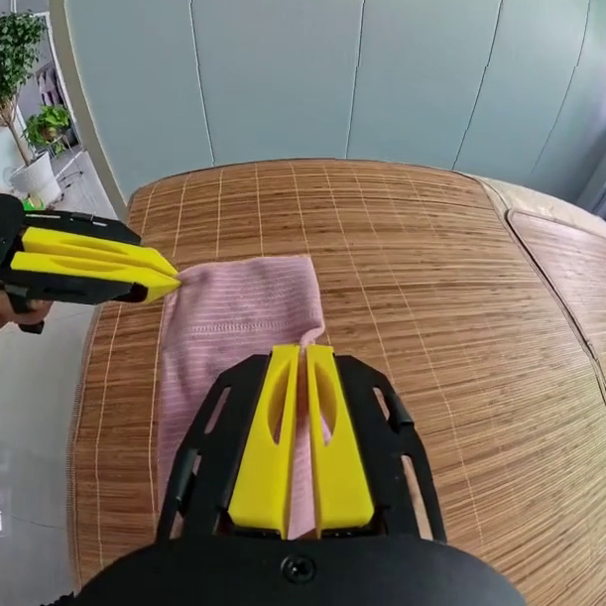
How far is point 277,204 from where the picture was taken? approximately 0.572 metres
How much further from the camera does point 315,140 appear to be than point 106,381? approximately 0.954 metres
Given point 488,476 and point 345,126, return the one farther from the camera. point 345,126
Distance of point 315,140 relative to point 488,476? approximately 1.468 metres
